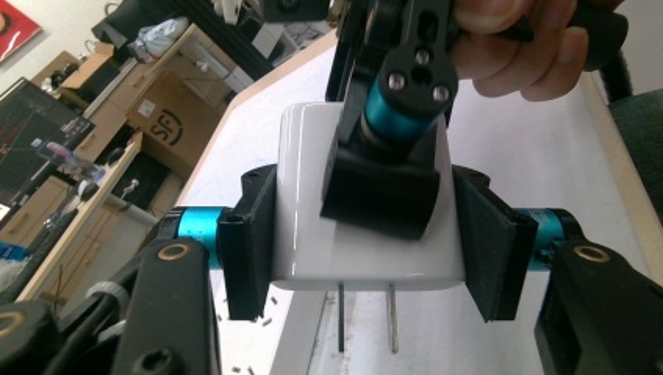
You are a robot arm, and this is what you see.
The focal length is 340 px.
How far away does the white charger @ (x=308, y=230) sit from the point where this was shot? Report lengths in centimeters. 8.2 cm
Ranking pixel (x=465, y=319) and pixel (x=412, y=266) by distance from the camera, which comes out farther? pixel (x=465, y=319)
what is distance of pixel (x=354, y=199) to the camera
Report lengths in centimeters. 7.8 cm
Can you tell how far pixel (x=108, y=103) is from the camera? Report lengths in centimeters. 234.9 cm
